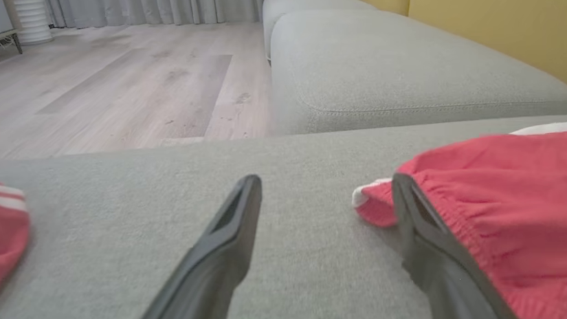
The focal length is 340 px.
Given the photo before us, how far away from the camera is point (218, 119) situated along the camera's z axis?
4.421 ft

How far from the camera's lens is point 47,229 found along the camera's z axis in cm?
24.1

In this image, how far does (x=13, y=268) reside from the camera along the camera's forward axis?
211 mm

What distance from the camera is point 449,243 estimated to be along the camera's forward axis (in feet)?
0.243

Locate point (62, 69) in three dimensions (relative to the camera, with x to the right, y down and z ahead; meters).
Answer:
(-1.270, -0.519, 2.068)

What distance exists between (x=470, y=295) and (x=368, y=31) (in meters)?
0.911

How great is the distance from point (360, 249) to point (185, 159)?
191mm

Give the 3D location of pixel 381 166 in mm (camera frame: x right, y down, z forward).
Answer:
(83, 6, 277)

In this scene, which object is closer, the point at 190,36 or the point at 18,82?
the point at 18,82

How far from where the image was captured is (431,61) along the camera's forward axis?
624mm

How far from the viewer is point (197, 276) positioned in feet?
0.230

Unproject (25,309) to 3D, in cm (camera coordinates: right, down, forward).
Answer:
(-13.2, 7.7, 18.4)

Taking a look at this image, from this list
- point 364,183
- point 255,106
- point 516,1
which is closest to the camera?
point 364,183

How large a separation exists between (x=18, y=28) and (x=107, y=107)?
1.582 meters

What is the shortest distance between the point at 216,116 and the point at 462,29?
3.121ft

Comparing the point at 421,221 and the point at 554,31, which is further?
the point at 554,31

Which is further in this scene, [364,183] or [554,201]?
[364,183]

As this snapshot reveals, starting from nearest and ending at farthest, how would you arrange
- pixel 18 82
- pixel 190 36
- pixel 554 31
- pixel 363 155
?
pixel 363 155 → pixel 554 31 → pixel 18 82 → pixel 190 36

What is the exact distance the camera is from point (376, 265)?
18.4 cm

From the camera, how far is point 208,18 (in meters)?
3.388

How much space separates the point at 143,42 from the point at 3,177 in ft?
8.591

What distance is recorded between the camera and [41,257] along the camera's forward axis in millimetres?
217

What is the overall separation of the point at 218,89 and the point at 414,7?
96.5 centimetres
